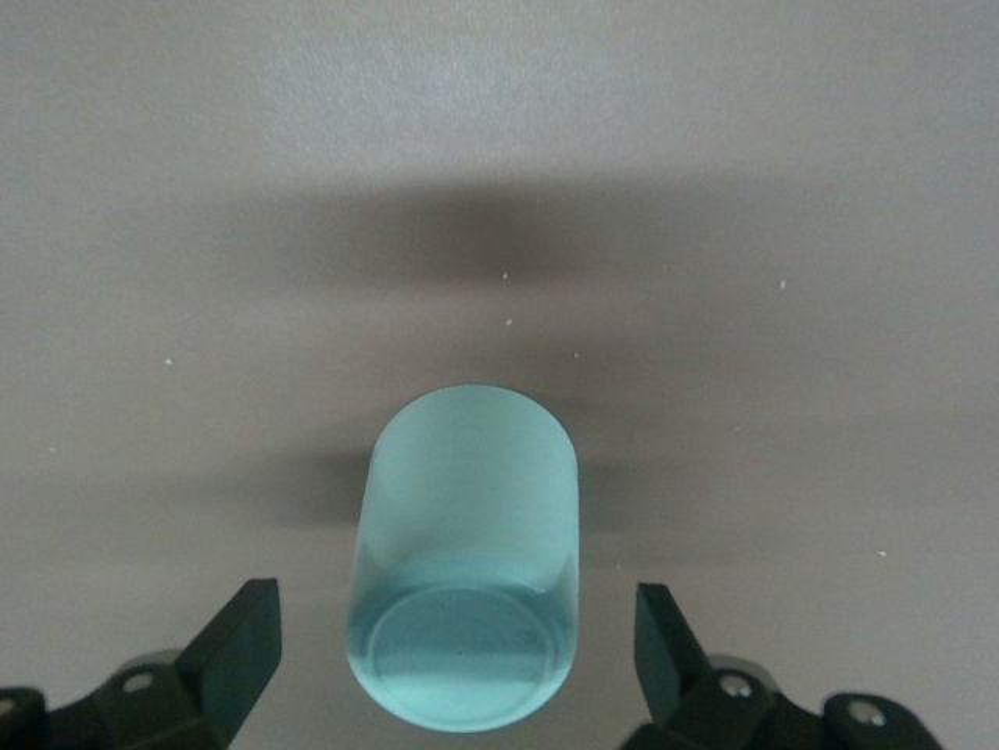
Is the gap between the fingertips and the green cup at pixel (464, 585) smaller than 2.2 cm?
nope

